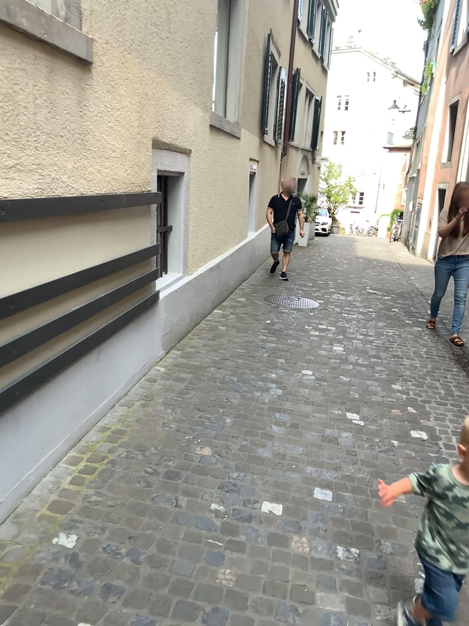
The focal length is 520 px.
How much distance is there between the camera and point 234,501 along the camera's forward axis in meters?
2.41

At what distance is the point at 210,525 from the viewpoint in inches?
87.4

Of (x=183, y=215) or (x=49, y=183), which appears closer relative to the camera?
(x=49, y=183)

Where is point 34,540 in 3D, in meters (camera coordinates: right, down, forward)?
(-0.76, 0.89, 1.99)

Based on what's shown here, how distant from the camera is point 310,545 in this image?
2.18 meters

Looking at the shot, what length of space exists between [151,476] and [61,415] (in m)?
0.52

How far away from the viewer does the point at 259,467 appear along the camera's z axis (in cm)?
272

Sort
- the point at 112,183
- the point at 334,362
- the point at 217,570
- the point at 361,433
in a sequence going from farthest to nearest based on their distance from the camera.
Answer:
the point at 334,362, the point at 361,433, the point at 112,183, the point at 217,570

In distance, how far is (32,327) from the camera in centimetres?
215

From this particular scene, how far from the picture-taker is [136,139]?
3250mm

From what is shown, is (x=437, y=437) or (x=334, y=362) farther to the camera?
(x=334, y=362)

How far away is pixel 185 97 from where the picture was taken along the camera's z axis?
4.28 metres

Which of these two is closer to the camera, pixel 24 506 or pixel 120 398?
pixel 24 506

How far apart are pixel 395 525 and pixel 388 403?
4.71 feet

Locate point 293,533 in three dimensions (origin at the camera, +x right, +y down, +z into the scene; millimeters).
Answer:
(256, 975, 2238)

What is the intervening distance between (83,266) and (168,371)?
1.43 meters

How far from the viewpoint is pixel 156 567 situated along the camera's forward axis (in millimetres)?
1939

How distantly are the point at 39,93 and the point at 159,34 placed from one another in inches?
67.1

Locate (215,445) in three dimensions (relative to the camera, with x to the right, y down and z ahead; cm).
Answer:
(-10, 77, 290)

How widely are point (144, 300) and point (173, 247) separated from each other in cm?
97

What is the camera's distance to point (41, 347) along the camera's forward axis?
89.5 inches

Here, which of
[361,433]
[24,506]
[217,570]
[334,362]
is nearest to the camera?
[217,570]

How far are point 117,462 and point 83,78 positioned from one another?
188 cm
